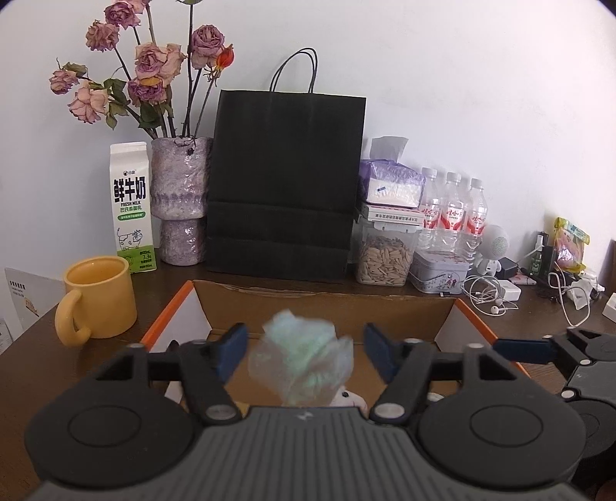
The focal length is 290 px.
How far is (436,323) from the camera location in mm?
337

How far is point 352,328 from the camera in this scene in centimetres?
33.4

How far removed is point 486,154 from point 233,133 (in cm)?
54.8

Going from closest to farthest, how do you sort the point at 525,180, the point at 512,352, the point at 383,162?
the point at 512,352 → the point at 383,162 → the point at 525,180

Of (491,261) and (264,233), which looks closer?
(264,233)

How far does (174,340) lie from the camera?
0.24 meters

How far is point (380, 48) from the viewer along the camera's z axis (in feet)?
1.54

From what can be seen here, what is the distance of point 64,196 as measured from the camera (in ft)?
1.85

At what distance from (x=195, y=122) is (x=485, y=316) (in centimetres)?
65.2

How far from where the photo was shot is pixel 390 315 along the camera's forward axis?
0.33m

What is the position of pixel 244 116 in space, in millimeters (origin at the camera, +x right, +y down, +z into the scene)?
(-104, -236, 436)

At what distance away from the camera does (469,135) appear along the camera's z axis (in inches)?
20.79

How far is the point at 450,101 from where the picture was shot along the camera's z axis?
50.5cm

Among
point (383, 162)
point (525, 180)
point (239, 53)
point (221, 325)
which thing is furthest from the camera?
point (525, 180)

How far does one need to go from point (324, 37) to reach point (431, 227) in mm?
453

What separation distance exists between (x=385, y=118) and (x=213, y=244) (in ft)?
1.38

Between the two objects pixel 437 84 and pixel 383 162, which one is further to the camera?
pixel 437 84

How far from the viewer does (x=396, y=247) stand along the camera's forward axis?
0.50 metres

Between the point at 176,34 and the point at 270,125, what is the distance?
1.171ft

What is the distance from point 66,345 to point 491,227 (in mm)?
788

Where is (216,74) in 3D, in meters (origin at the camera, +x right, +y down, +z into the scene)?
(-0.120, -0.242, 0.313)

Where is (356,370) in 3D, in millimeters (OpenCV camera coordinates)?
(55, 124, 298)
